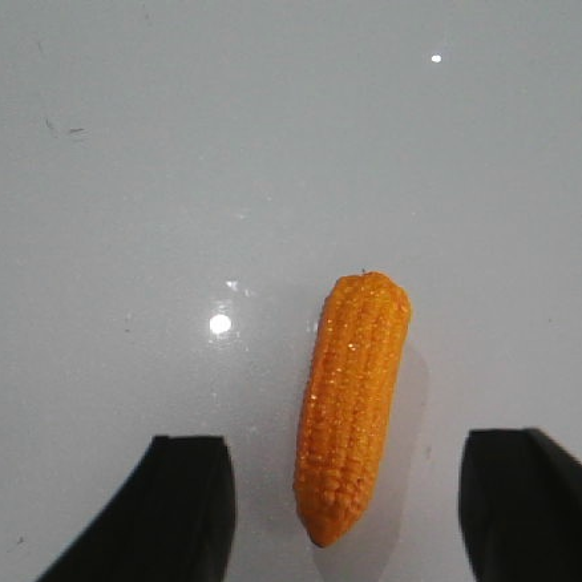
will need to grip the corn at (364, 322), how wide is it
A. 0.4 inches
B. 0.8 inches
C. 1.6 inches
C.
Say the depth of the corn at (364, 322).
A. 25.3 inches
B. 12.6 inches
B.
